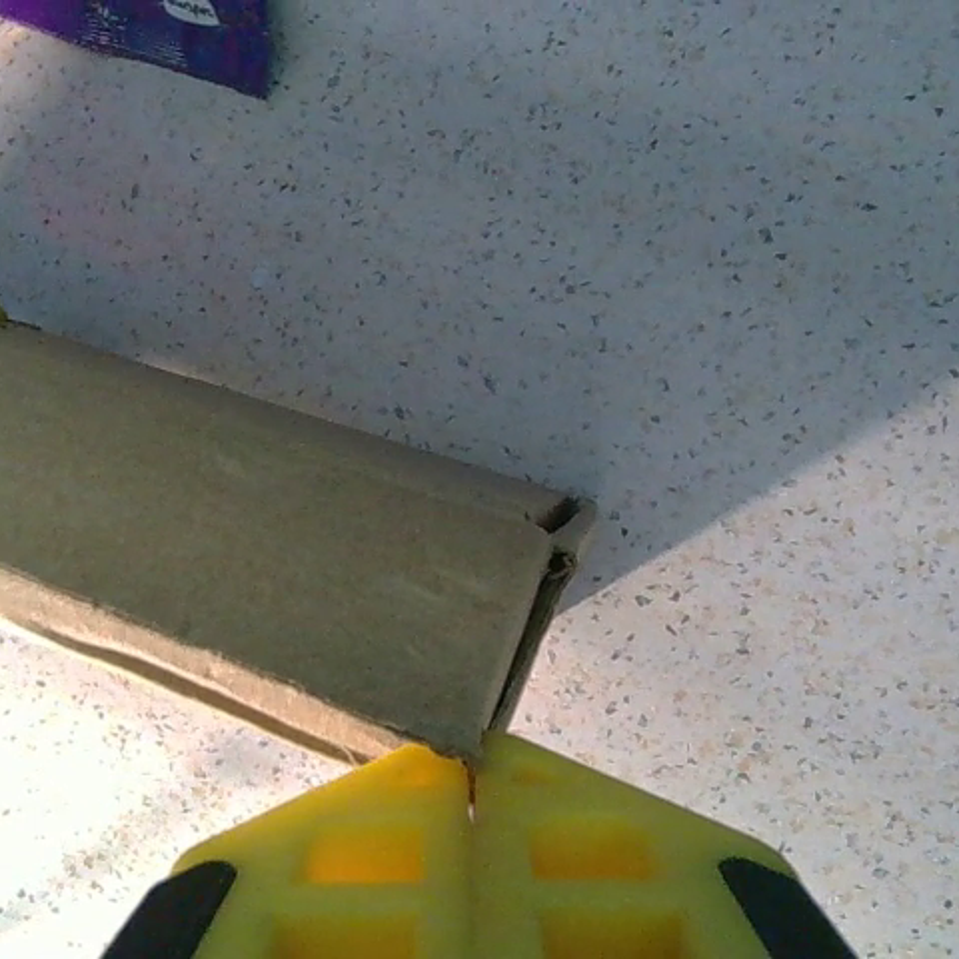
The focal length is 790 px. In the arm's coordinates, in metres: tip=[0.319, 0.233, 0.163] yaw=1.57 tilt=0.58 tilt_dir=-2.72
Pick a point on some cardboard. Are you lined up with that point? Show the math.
Cardboard: at (346, 588)
Where the gripper would land: (601, 633)
Error right in the picture ≈ -0.017 m
Error up in the picture ≈ 0.022 m
Picture right, in the arm's axes = (cos(yaw), sin(yaw)) = (cos(1.57), sin(1.57)) = (0.001, 1.000)
Picture up, in the arm's axes = (-sin(yaw), cos(yaw)) = (-1.000, 0.001)
Move = error right · picture right + error up · picture up = -0.017 · (0.001, 1.000) + 0.022 · (-1.000, 0.001) = (-0.022, -0.017) m
Goal = tip + move = (0.319, 0.233) + (-0.022, -0.017) = (0.297, 0.216) m
Distance to move = √((-0.022)² + (-0.017)²) = 0.028 m
Lined up (within 0.02 m)? 0.028 ≥ 0.02, so no
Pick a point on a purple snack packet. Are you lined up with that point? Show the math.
Purple snack packet: at (212, 40)
Where the gripper would land: (601, 633)
Error right in the picture ≈ -0.129 m
Error up in the picture ≈ 0.203 m
Picture right, in the arm's axes = (cos(yaw), sin(yaw)) = (cos(1.57), sin(1.57)) = (0.001, 1.000)
Picture up, in the arm's axes = (-sin(yaw), cos(yaw)) = (-1.000, 0.001)
Move = error right · picture right + error up · picture up = -0.129 · (0.001, 1.000) + 0.203 · (-1.000, 0.001) = (-0.203, -0.129) m
Goal = tip + move = (0.319, 0.233) + (-0.203, -0.129) = (0.116, 0.104) m
Distance to move = √((-0.203)² + (-0.129)²) = 0.241 m
Lined up (within 0.02 m)? 0.241 ≥ 0.02, so no
